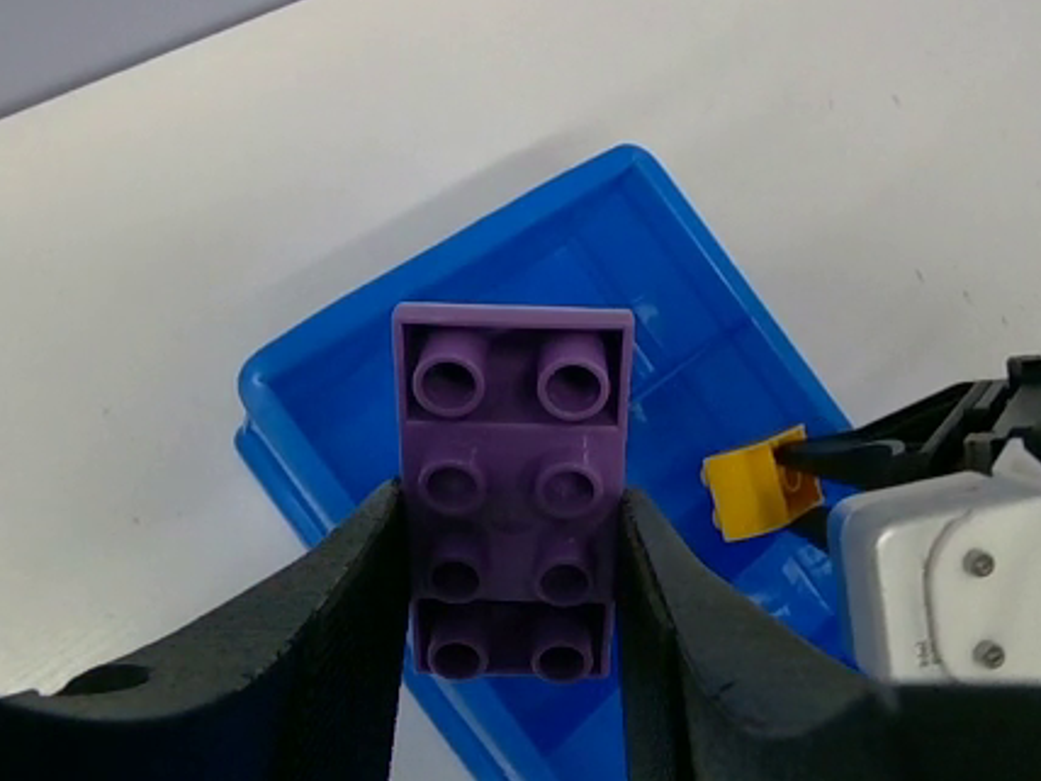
Switching sharp focus from the purple lego at pixel (511, 492) to the yellow lego at pixel (755, 492), should the focus distance move farther or nearer?
Answer:
farther
Would a hand coming straight in from the right edge of the frame pass the purple lego at pixel (511, 492)'s horizontal position before reaching the yellow lego at pixel (755, 492)'s?
Answer:
no
If the camera swivels sideways, in which direction, left or right, does the yellow lego at pixel (755, 492) get centred before it is lost?
Answer:
right
In a depth map where nearer surfaces are rendered brighter, which of the yellow lego at pixel (755, 492) or the purple lego at pixel (511, 492) would appear brighter?
Answer:
the purple lego
